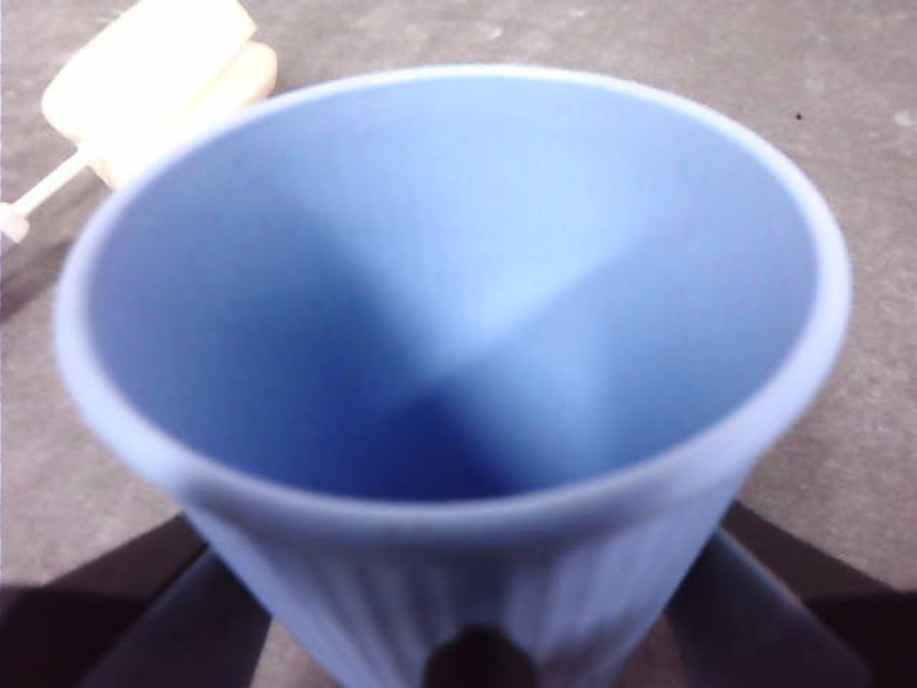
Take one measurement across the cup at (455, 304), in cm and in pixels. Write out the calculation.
Actual span ≈ 7.6 cm
Opposite edges: (251, 589), (618, 79)
Apparent span = √((618 - 251)² + (589 - 79)²) = 628 px
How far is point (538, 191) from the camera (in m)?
0.101
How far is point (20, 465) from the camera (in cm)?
17.4
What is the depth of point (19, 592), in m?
0.063
